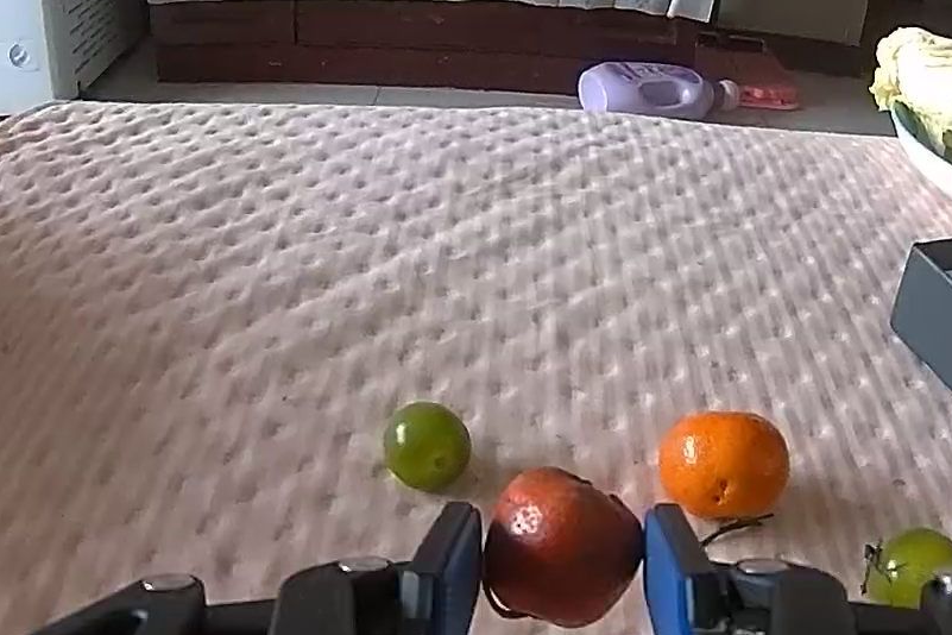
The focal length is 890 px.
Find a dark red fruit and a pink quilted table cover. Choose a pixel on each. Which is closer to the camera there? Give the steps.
Dark red fruit: pixel (563, 551), depth: about 15.3 cm
Pink quilted table cover: pixel (210, 287), depth: about 35.4 cm
Depths: 15.3 < 35.4
Closer: dark red fruit
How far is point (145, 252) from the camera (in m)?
0.369
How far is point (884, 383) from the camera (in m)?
0.344
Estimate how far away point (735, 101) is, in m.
1.851
